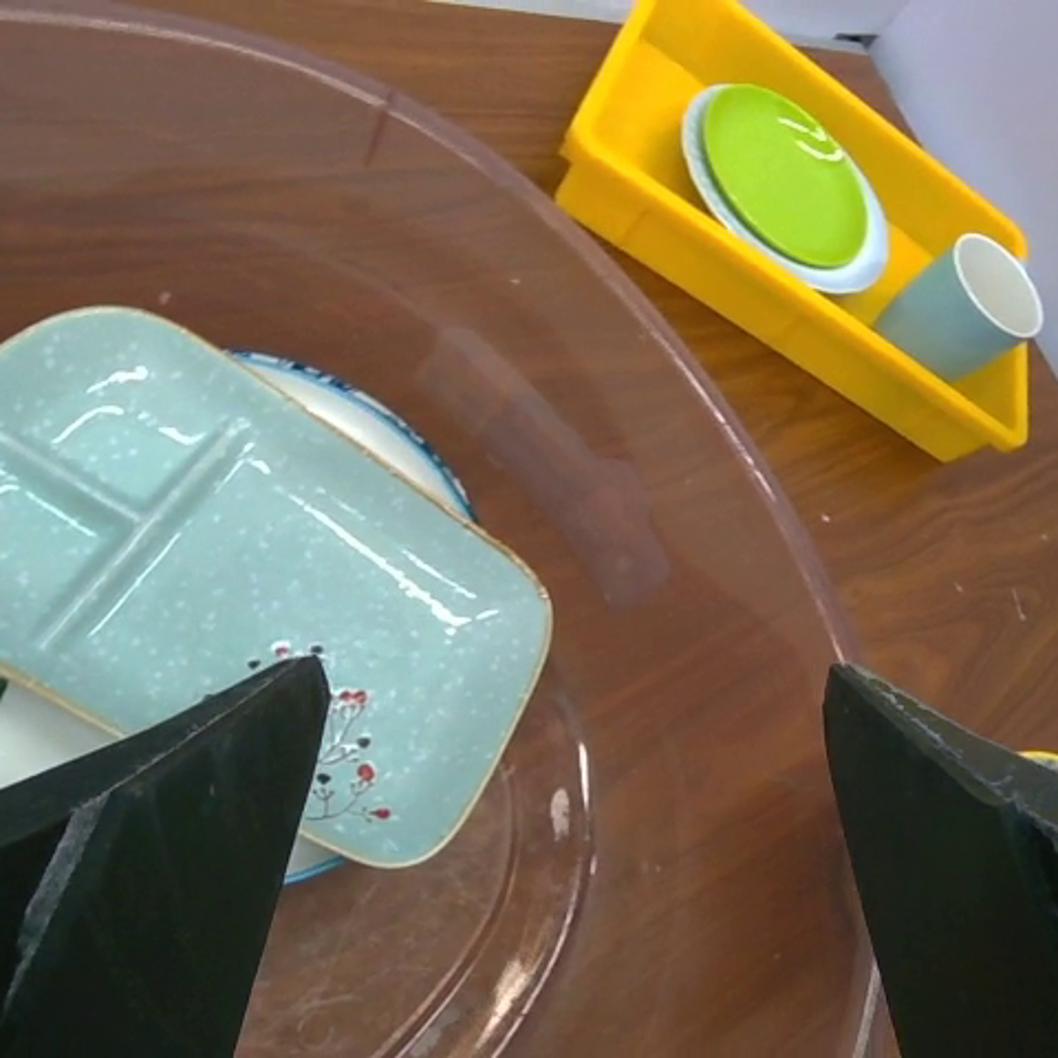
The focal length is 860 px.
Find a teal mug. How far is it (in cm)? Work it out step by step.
Position in the image: (968, 307)
Opposite edges: (924, 269), (1001, 353)
Span in pixels = sqrt((1001 - 924)^2 + (353 - 269)^2) = 114 px
Physical span: about 7.7 cm
Distance = focal length * physical span / span in pixels = 860 * 7.7 / 114 = 58.1 cm
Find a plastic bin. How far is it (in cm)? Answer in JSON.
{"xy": [627, 188], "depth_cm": 50.2}
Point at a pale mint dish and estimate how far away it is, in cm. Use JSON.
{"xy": [135, 530], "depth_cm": 29.7}
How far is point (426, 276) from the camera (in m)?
0.342
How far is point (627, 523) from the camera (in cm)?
36.4
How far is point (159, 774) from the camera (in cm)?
9.3
